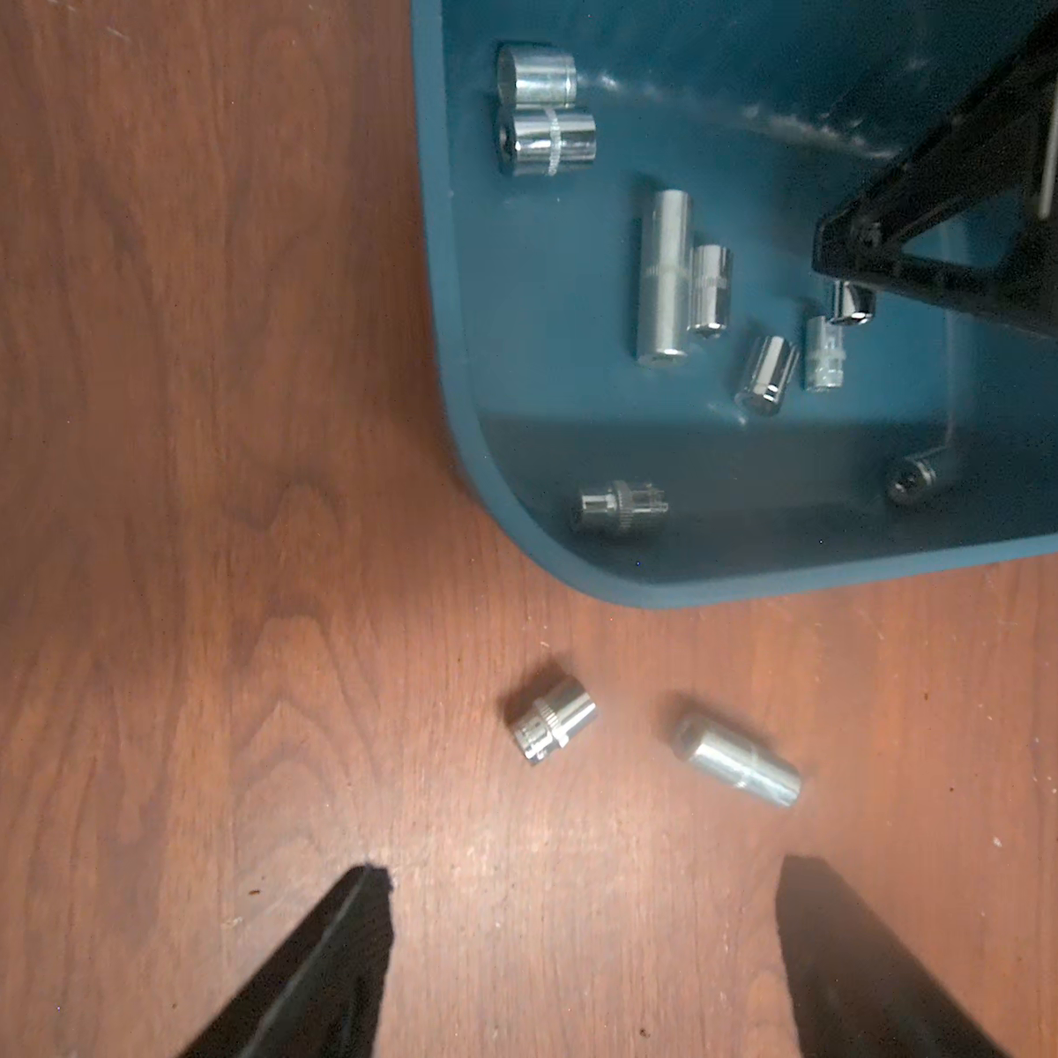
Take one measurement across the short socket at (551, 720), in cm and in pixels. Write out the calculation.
Physical span ≈ 2.5 cm
Edge pixels: (517, 745), (589, 695)
Span in the image = √((589 - 517)² + (745 - 695)²) = 88 px
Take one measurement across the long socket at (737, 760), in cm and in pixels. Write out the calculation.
Physical span ≈ 5.1 cm
Edge pixels: (676, 727), (799, 794)
Span in the image = √((799 - 676)² + (794 - 727)²) = 140 px
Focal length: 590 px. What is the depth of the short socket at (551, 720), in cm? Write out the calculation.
Depth = focal length × physical span / span in the image = 590 × 2.5 / 88 = 16.8 cm
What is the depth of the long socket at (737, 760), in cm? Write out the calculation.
Depth = focal length × physical span / span in the image = 590 × 5.1 / 140 = 21.5 cm
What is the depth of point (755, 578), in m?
0.139
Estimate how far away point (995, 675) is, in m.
0.277
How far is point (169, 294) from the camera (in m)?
0.150
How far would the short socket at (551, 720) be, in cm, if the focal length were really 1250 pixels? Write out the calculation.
Depth = focal length × physical span / span in the image = 1250 × 2.5 / 88 = 35.5 cm
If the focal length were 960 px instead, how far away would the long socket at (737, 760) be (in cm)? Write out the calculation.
Depth = focal length × physical span / span in the image = 960 × 5.1 / 140 = 35.0 cm
